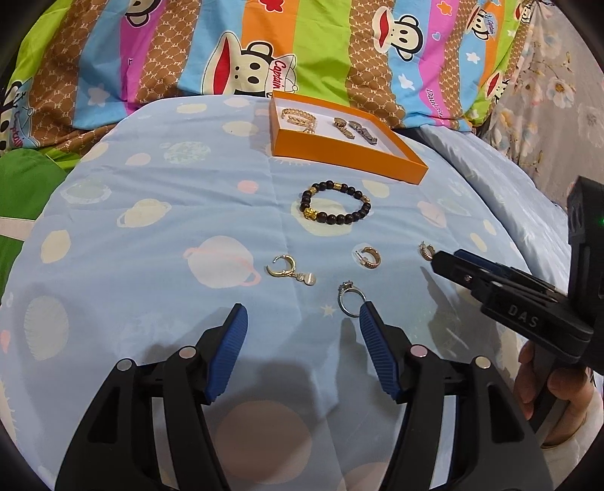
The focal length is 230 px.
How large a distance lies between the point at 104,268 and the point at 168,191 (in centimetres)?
8.6

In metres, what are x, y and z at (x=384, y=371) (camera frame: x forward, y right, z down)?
(0.078, 0.032, 0.049)

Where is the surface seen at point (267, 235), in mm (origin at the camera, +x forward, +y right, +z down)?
(168, -25, -7)

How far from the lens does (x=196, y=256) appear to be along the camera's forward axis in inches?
5.55

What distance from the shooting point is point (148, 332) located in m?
0.101

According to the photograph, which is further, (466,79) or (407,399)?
(466,79)

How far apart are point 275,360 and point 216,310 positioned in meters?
0.043

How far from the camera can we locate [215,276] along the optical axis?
136 mm

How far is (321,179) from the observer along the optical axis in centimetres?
23.0

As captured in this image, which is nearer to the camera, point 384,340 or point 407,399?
point 407,399

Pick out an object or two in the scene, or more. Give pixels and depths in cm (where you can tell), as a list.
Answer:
- orange tray (342, 161): 25.4 cm
- striped cartoon-monkey blanket (264, 49): 38.3 cm
- silver ring (351, 300)
- black bead bracelet (335, 202)
- dangle earring (291, 272): 15.1 cm

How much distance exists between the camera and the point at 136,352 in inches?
3.59

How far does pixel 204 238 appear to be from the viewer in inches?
5.94

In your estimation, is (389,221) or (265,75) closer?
(389,221)

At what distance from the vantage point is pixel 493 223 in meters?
0.312

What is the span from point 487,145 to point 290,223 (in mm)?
1074

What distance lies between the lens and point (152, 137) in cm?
22.1

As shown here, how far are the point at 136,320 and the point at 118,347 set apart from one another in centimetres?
2.0
